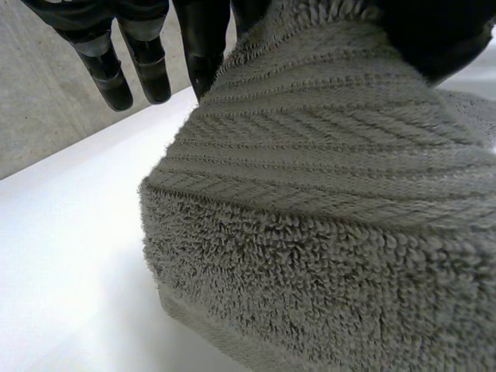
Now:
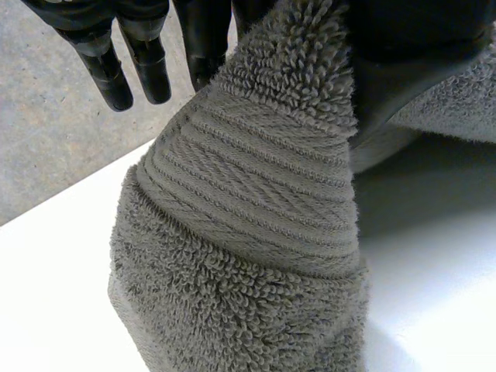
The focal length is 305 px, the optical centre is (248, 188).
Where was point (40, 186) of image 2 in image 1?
out of view
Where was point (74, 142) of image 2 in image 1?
out of view
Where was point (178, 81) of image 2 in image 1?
[53, 109]
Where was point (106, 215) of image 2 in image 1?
out of view
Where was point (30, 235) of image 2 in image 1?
out of view
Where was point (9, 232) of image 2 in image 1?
out of view
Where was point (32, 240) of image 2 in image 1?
out of view
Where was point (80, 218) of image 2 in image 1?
out of view
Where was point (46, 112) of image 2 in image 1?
out of view
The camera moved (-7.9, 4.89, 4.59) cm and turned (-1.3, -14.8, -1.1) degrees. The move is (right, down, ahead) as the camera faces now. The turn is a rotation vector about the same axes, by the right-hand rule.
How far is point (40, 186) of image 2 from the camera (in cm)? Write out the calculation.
Same point in image 1: out of view, so can't triangulate
Estimated depth ≈ 60.4 cm
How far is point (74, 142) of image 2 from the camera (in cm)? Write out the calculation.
Same point in image 1: out of view, so can't triangulate
Estimated depth ≈ 61.2 cm
